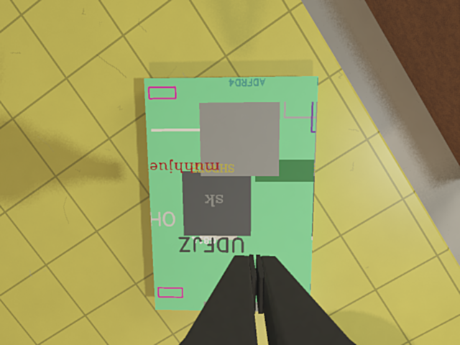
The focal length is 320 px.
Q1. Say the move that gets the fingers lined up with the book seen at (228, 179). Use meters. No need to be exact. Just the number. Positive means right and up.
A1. [-0.01, 0.01]

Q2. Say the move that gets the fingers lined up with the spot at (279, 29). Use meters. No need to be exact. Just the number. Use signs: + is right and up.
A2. [0.03, 0.12]

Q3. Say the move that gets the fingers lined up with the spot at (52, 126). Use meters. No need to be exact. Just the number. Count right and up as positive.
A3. [-0.16, 0.05]

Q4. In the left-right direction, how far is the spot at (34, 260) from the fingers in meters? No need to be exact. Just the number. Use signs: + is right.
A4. -0.18

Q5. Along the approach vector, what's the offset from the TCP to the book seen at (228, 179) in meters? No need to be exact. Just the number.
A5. 0.13

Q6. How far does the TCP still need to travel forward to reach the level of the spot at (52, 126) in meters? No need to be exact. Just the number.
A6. 0.15

